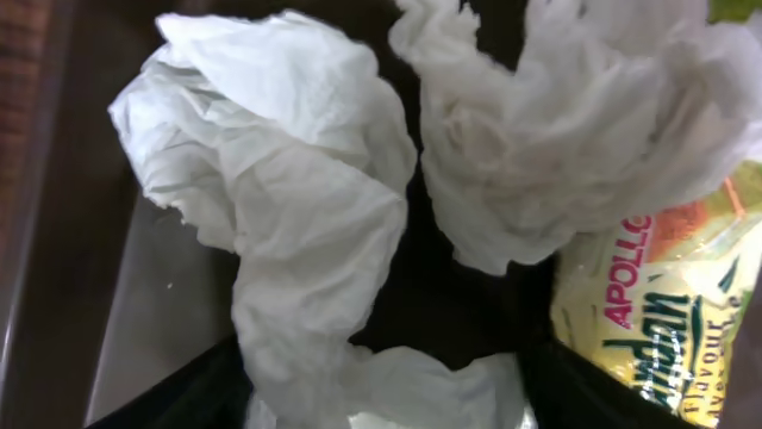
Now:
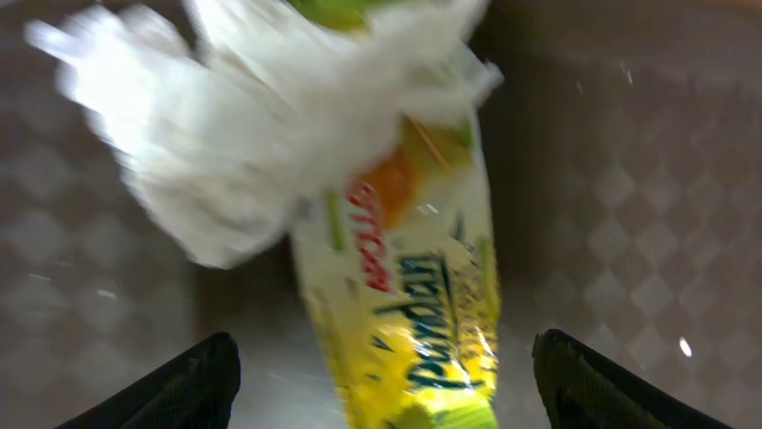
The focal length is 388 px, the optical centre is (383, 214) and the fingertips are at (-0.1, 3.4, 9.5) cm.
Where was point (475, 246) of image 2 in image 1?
[739, 298]
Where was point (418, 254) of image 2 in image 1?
[672, 295]
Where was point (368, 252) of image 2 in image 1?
[619, 282]
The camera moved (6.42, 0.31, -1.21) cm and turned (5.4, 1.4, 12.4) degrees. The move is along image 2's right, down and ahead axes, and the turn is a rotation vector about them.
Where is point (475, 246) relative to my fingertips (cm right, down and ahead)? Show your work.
Match in image 1: (739, 298)
Lens distortion: small
Without the rotation = (739, 298) rotated by (-5.4, -1.4, -12.4) degrees = (741, 257)
Shift in x = 741 - 475 = 266 px
Pixels from centre = 741 - 383 = 358 px
Depth = (focal length * move right - pixels from centre * move ahead) / shift = (388 * 6.42 - 358 * (-1.21)) / 266 = (2490.96 - (-433.18)) / 266 = 2924.14 / 266 = 11.0 cm
Right of the camera = (x - centre x) * depth / focal length = (475 - 383) * 11.0 / 388 = 2.6 cm
Down from the camera = (y - centre y) * depth / focal length = (246 - 214) * 11.0 / 388 = 0.9 cm
From the fingertips = (right, down, depth) - fingertips = (2.6, 0.9, 11.0) - (-0.1, 3.4, 9.5) = (2.7, -2.5, 1.5) cm
Between the fingers? no
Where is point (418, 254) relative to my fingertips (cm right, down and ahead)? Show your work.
Match in image 1: (672, 295)
Lens distortion: small
Without the rotation = (672, 295) rotated by (-5.4, -1.4, -12.4) degrees = (677, 268)
Shift in x = 677 - 418 = 259 px
Pixels from centre = 677 - 383 = 294 px
Depth = (focal length * move right - pixels from centre * move ahead) / shift = (388 * 6.42 - 294 * (-1.21)) / 259 = (2490.96 - (-355.74)) / 259 = 2846.7 / 259 = 11.0 cm
Right of the camera = (x - centre x) * depth / focal length = (418 - 383) * 11.0 / 388 = 1.0 cm
Down from the camera = (y - centre y) * depth / focal length = (254 - 214) * 11.0 / 388 = 1.1 cm
From the fingertips = (right, down, depth) - fingertips = (1.0, 1.1, 11.0) - (-0.1, 3.4, 9.5) = (1.1, -2.3, 1.5) cm
Between the fingers? no
